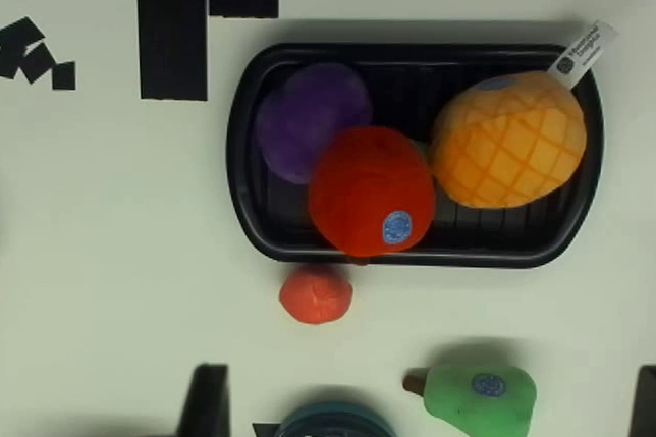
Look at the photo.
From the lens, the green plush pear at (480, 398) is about 54.4 centimetres away.
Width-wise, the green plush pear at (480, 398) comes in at 5.5 centimetres.
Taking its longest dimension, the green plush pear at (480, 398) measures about 7.8 centimetres.
